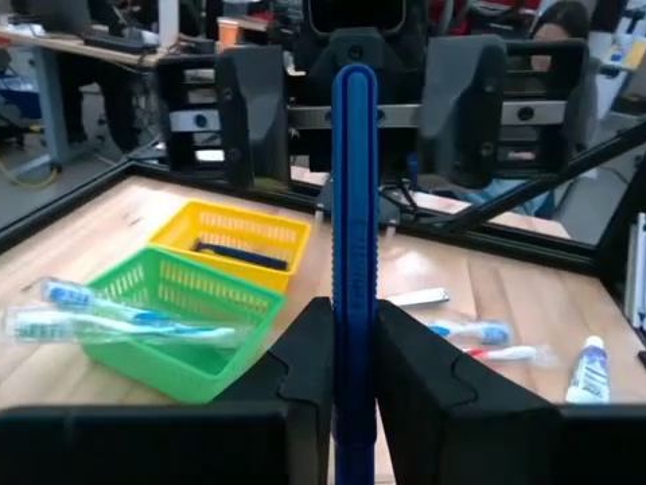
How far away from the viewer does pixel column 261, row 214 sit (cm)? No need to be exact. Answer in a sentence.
The distance from the camera to pixel column 261, row 214 is 52 centimeters.
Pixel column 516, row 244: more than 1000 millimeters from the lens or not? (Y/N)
N
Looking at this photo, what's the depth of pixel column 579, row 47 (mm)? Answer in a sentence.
The z-distance from the camera to pixel column 579, row 47 is 173 millimeters.
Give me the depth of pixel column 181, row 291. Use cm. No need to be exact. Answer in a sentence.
Pixel column 181, row 291 lies at roughly 42 centimeters from the camera.
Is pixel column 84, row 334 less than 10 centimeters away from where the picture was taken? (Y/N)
N
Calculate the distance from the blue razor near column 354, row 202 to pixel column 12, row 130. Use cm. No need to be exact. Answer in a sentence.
The estimated distance from pixel column 12, row 130 to the blue razor near column 354, row 202 is 344 centimeters.
